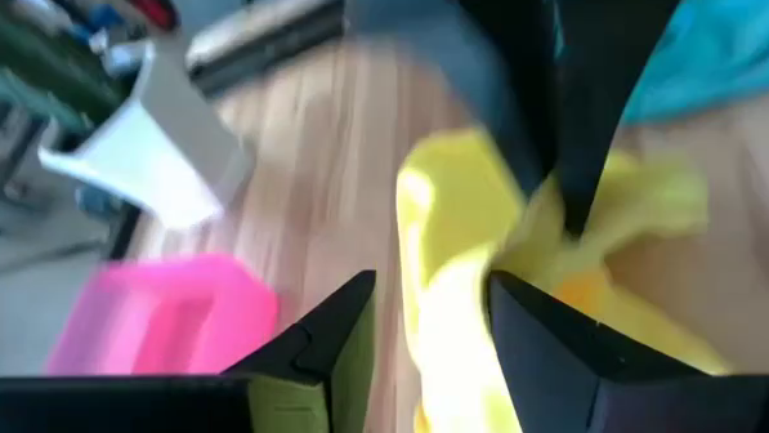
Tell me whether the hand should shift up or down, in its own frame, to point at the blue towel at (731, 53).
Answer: Move the gripper up.
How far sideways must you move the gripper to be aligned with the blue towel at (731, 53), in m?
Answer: Estimate: 0.198 m right.
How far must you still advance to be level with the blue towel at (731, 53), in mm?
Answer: 186 mm along the approach axis.
